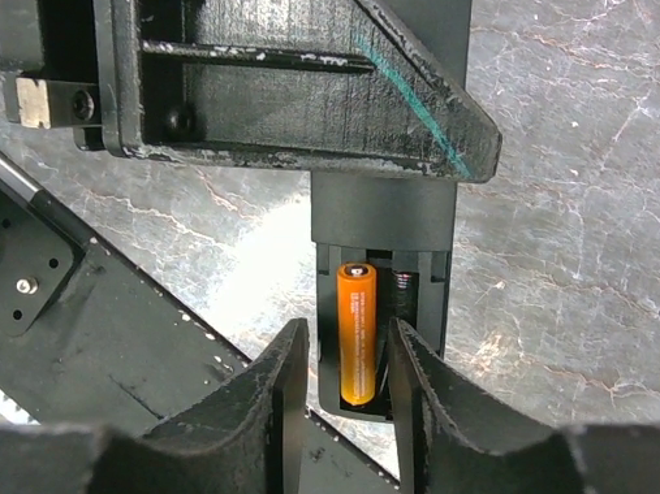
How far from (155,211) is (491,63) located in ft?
0.701

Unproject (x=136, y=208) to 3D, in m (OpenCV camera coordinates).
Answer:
(-0.118, -0.023, 0.317)

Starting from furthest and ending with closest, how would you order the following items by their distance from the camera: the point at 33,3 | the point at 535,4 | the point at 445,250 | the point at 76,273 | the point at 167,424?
the point at 76,273, the point at 535,4, the point at 445,250, the point at 33,3, the point at 167,424

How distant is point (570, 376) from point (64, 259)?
0.302 m

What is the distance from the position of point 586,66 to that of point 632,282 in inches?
4.74

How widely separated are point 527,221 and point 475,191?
0.033 meters

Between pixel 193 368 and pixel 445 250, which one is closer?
pixel 445 250

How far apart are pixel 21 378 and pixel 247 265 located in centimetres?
16.3

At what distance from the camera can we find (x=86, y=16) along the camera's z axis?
113mm

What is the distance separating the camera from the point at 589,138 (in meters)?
0.272

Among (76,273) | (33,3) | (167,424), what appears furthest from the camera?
(76,273)

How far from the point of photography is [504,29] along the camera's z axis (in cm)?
28.1

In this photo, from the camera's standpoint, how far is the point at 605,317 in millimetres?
268

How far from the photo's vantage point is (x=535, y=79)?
278mm

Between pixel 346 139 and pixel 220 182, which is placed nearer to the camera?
pixel 346 139

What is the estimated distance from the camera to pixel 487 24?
11.15 inches

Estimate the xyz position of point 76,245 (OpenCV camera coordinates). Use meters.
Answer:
(-0.156, -0.001, 0.319)

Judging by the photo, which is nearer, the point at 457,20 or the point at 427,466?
the point at 427,466

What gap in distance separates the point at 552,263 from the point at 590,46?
120 mm

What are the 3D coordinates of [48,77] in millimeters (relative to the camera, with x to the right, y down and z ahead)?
(-57, -34, 107)

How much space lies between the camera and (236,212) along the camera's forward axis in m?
0.306

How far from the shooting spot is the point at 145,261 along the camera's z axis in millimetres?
315

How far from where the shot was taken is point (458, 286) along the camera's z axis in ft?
0.926
